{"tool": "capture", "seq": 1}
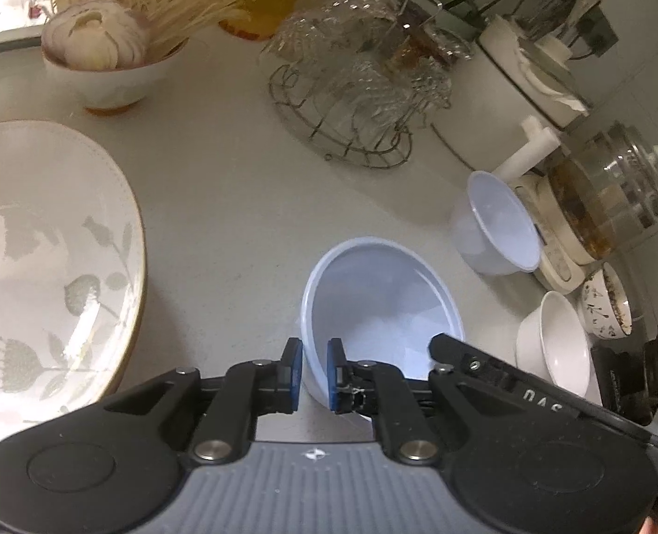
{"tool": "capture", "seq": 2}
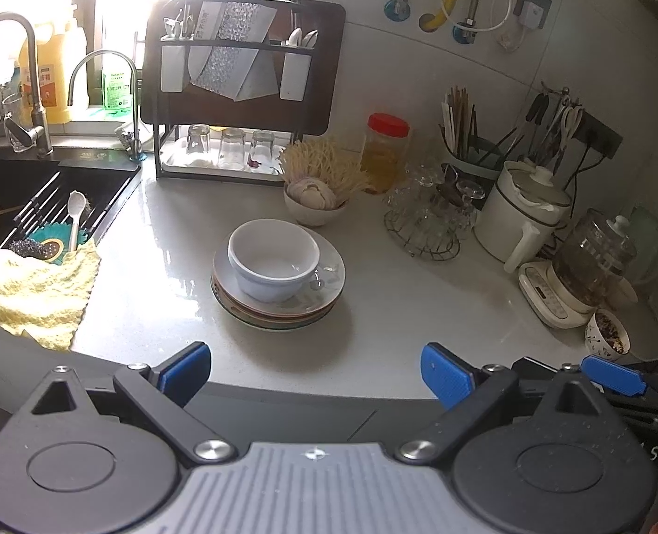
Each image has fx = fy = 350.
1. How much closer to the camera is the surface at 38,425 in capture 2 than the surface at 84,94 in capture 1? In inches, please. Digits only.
4.7
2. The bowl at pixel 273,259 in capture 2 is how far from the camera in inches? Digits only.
19.7
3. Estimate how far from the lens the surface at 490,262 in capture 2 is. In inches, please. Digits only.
27.5
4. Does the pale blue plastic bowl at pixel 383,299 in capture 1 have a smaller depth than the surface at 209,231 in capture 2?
Yes.
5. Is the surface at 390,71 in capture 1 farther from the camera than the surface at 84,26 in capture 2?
No.
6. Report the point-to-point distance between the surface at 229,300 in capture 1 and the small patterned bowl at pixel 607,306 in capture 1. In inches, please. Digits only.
18.7
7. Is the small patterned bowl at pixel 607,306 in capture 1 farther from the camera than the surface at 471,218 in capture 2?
No.
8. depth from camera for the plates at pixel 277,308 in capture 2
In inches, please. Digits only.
16.9
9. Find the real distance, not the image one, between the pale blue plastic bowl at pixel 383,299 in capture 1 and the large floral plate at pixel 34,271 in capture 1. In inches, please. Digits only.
8.4
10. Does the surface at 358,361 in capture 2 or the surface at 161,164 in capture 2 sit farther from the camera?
surface at 161,164 in capture 2
